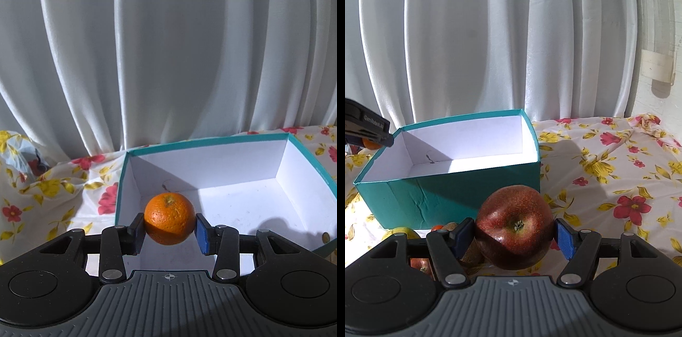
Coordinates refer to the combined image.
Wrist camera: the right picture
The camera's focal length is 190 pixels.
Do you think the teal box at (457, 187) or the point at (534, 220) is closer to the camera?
point at (534, 220)
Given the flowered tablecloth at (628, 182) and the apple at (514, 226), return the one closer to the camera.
apple
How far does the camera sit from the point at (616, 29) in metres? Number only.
0.451
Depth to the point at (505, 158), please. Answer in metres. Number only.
0.445
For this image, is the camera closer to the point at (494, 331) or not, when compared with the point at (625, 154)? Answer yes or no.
yes
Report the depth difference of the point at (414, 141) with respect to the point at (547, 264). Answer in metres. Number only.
0.183
